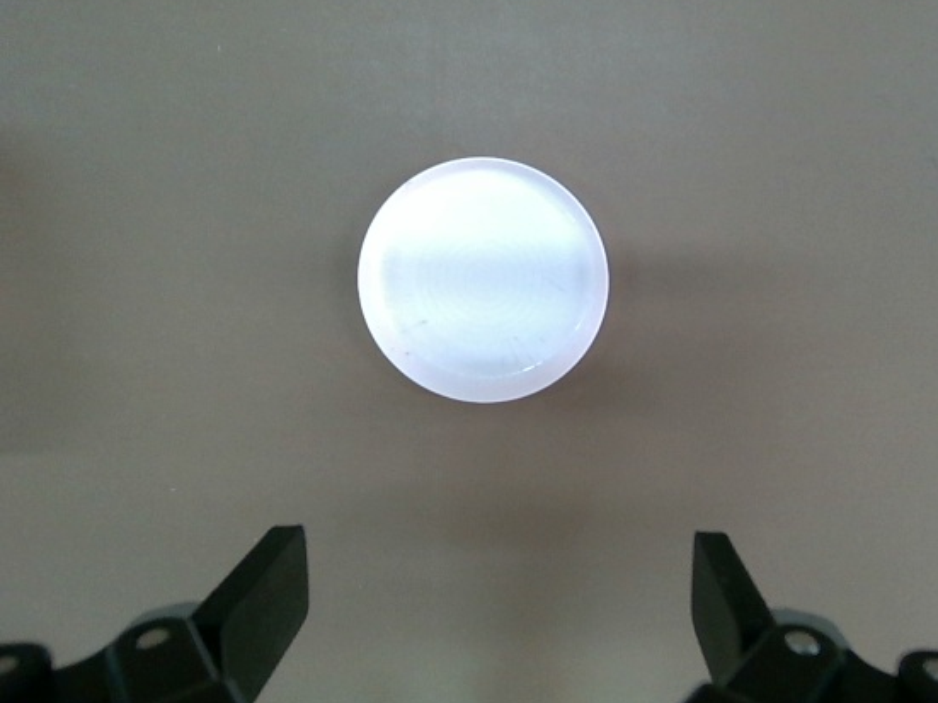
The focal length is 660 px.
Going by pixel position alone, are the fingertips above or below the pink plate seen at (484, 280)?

below

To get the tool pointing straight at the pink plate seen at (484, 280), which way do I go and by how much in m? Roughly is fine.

left 0.04 metres; up 0.04 metres

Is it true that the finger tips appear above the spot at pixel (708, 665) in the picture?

yes

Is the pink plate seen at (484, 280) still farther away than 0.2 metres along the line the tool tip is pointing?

yes

